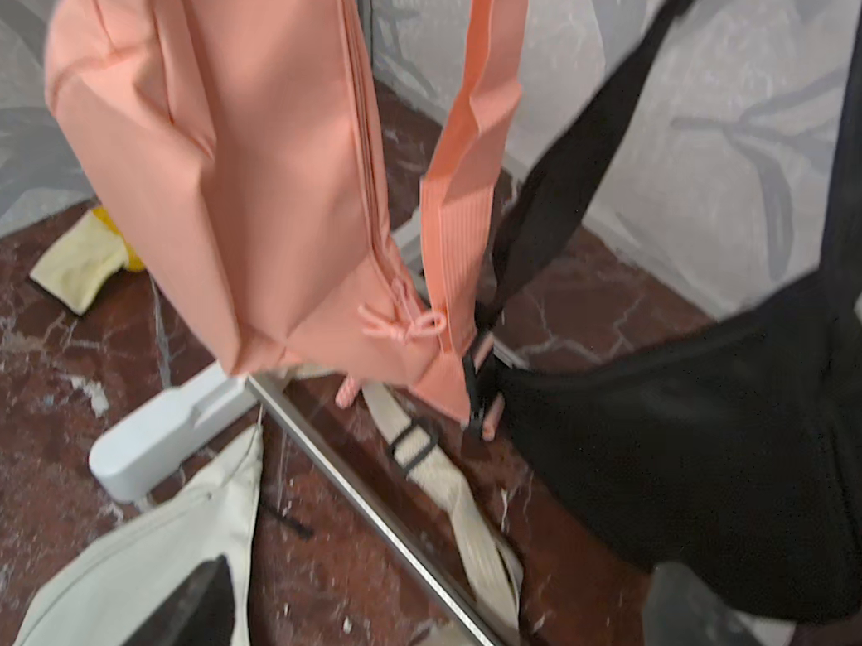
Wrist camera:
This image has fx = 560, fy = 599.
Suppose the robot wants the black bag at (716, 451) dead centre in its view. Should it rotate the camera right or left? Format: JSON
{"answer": "right"}
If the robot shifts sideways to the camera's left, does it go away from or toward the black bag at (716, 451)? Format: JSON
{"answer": "away from"}
